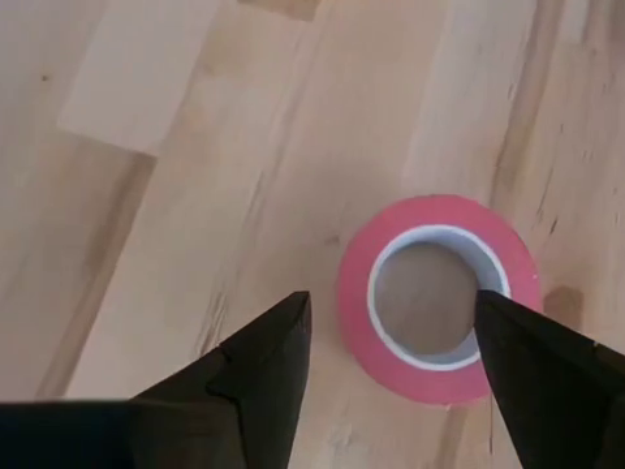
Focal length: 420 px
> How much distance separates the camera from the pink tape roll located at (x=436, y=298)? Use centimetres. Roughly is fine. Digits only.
15
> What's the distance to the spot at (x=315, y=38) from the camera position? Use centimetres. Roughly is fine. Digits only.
17
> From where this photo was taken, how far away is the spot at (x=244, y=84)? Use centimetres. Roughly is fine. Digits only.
17
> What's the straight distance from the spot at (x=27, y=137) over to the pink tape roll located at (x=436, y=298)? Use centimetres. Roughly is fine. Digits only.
17
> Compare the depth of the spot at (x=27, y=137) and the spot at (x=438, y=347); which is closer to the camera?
spot at (x=438, y=347)
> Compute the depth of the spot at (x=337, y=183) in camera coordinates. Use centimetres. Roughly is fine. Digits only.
16
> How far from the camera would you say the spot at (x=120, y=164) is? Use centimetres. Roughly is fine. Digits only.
17
